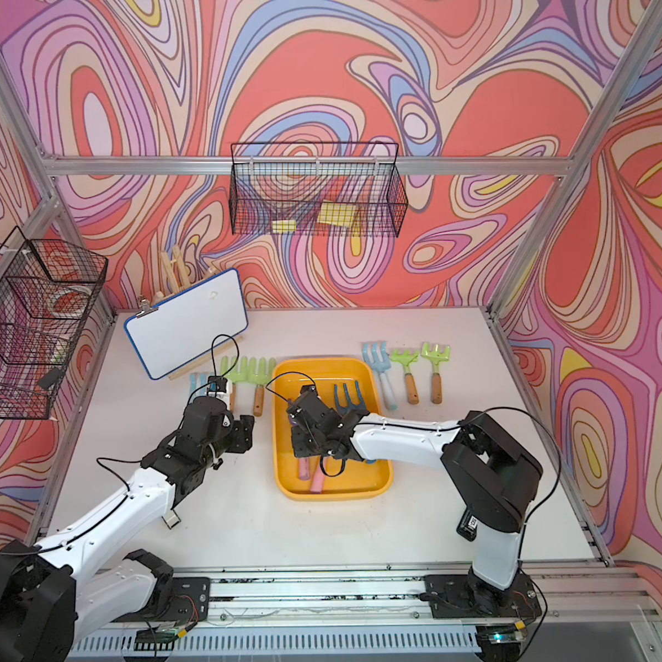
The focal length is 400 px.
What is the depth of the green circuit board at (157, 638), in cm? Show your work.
Real span: about 8.7 cm
Endpoints: (134, 642), (180, 633)
Span in the image = sqrt((180 - 134)^2 + (642 - 633)^2) = 47 px
Depth = focal length * real span / span in the image = 400 * 8.7 / 47 = 74.0 cm
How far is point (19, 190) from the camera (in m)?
0.860
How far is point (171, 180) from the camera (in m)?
0.962
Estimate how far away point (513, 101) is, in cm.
83.8
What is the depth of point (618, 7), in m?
0.716
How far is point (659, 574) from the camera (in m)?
0.725
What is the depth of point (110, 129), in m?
0.868
